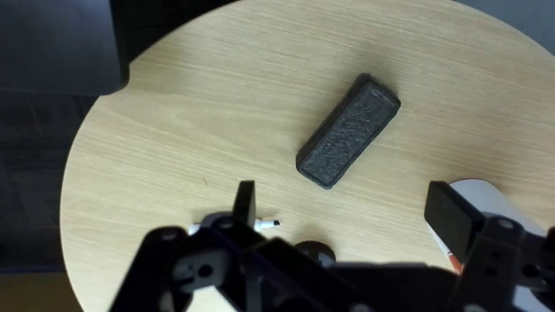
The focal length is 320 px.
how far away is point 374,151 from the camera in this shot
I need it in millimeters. Roughly 368 millimeters.
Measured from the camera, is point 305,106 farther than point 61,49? Yes.
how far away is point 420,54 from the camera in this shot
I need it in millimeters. Roughly 325 millimeters.
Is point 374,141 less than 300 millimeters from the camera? No.
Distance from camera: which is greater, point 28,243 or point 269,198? Point 28,243.
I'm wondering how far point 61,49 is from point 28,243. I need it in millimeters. Roughly 1527 millimeters.
